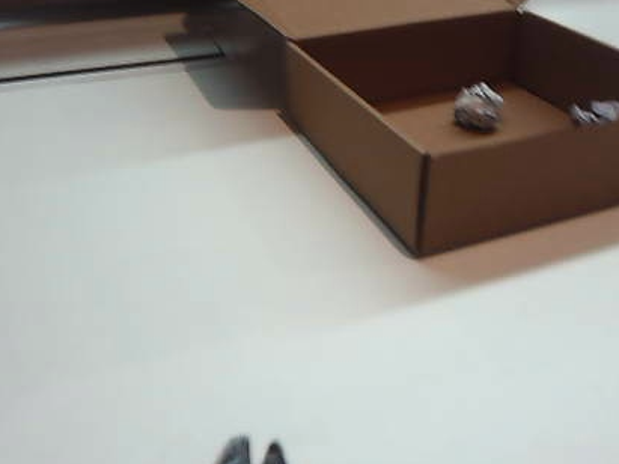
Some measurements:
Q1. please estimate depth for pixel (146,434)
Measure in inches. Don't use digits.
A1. eleven inches

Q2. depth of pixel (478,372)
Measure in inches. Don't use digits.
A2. twelve inches

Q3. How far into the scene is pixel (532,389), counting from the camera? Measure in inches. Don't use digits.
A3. twelve inches

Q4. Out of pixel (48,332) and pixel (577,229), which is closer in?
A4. pixel (48,332)

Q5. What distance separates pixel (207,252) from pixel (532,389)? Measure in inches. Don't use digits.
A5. seven inches

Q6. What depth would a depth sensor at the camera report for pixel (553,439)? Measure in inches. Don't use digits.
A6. eleven inches

